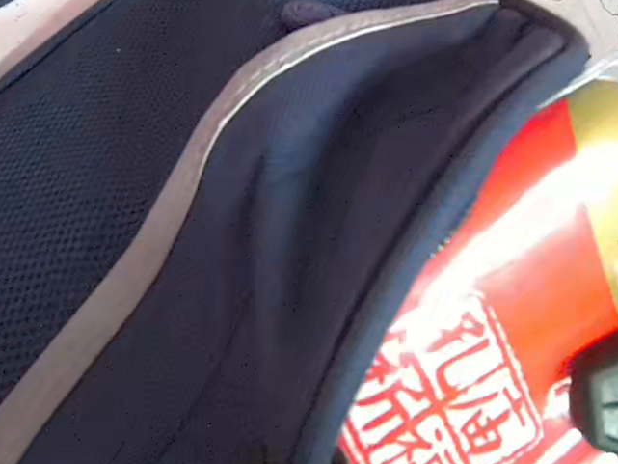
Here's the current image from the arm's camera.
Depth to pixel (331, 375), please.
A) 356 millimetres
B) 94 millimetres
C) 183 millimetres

B

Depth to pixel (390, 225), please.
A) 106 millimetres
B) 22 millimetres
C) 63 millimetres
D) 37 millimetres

A

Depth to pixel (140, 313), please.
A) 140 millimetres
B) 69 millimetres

A

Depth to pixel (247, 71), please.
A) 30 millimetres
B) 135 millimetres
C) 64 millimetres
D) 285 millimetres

B

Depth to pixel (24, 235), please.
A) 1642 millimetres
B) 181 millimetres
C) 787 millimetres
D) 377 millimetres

B

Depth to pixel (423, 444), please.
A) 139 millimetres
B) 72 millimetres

A

